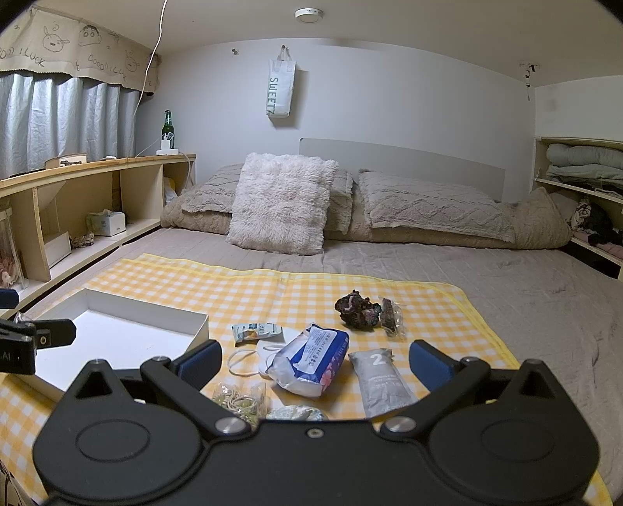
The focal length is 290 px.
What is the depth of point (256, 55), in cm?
116.3
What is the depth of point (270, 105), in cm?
118.9
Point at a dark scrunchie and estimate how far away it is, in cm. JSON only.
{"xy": [356, 306], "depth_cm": 55.2}
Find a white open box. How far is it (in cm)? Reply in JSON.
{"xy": [117, 311], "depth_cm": 48.3}
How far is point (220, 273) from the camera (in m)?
0.776
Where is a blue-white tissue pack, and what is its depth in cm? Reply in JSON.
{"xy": [312, 358], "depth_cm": 38.5}
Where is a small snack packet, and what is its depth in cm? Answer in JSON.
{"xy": [255, 331], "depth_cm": 49.8}
